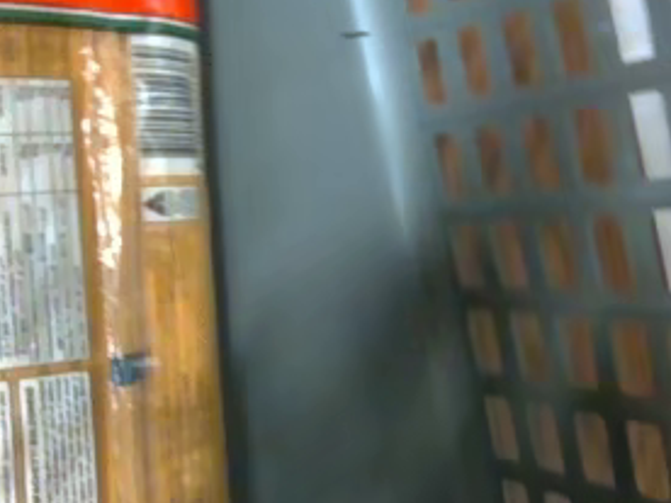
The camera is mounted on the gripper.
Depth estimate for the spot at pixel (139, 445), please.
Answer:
Roughly 24.0 cm.
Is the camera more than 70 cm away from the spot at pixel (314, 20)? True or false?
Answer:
false
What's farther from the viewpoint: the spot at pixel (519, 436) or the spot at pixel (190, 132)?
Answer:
The spot at pixel (519, 436), I'd say.
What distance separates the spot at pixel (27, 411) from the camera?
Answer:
22.7 cm from the camera.
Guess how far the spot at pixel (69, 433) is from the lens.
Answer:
23.1 cm.
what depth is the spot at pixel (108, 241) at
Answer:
Somewhere near 23.5 cm.
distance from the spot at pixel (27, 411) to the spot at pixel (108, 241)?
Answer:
Best guess: 5.1 cm.
